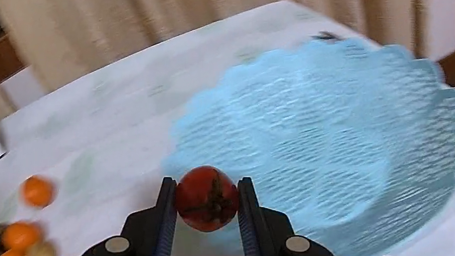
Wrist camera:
> is the small red tomato thinner than 1 centimetre across
nope
> Give me the depth of the small red tomato.
Around 11.0 centimetres.
